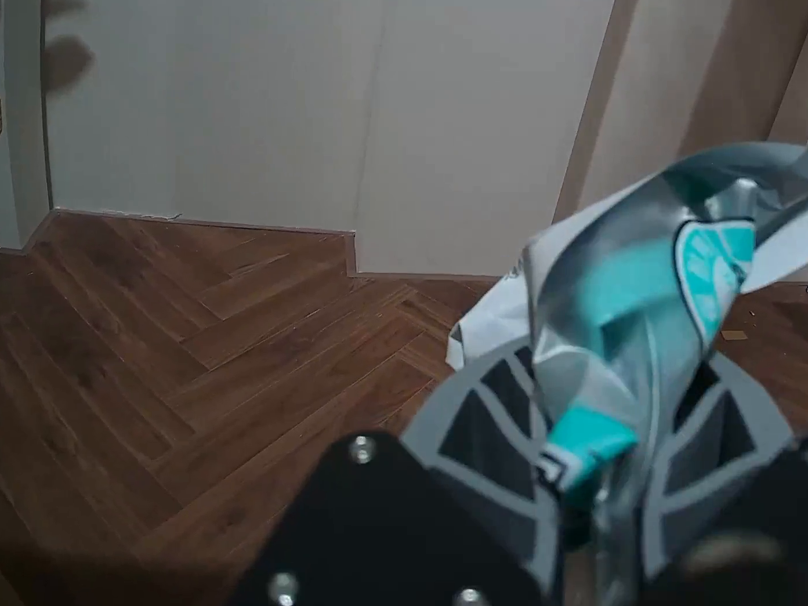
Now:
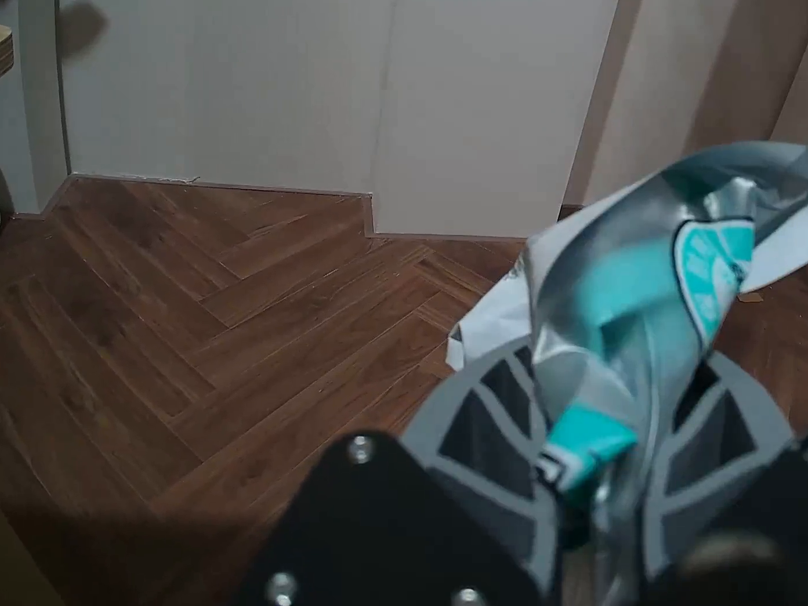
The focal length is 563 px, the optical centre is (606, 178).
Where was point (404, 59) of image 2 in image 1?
[389, 99]
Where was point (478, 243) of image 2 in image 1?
[461, 282]
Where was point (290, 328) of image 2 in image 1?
[270, 371]
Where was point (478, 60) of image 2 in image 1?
[463, 100]
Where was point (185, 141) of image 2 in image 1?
[167, 178]
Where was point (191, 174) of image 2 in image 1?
[172, 211]
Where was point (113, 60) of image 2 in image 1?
[97, 96]
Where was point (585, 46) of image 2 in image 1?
[570, 87]
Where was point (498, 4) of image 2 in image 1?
[484, 46]
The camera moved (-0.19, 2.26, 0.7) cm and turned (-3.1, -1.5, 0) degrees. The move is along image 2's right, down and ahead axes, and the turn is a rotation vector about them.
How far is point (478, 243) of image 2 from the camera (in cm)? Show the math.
Match in image 1: (461, 282)
Lens distortion: small
Corrected for the turn = (461, 282) rotated by (3.1, 1.5, 0) degrees = (478, 250)
Parallax in y = 250 - 243 = 7 px, too small to triangulate
Depth: about 149.6 cm
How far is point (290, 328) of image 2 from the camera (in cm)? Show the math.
Match in image 1: (270, 371)
Lens distortion: too large to triangulate
Depth: about 105.6 cm
